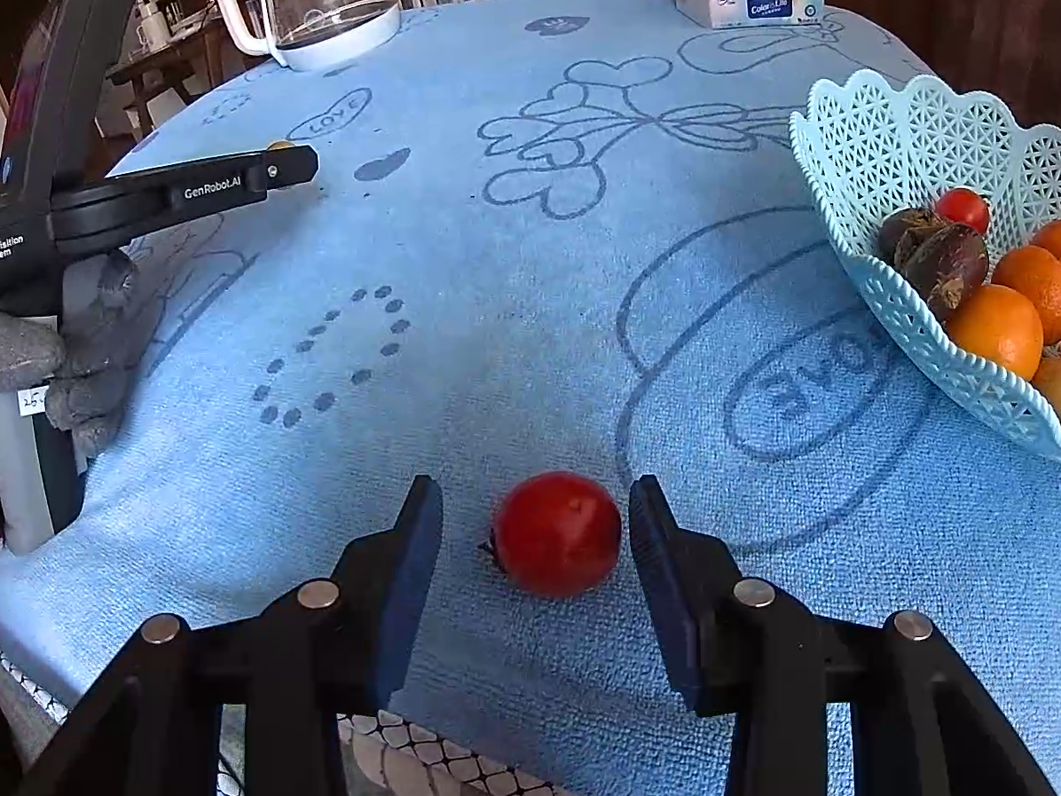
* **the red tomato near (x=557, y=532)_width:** 2.9 centimetres
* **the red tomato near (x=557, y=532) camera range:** 11.0 centimetres
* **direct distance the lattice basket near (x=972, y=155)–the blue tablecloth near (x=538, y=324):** 23.3 centimetres
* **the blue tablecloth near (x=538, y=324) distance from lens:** 19.1 centimetres
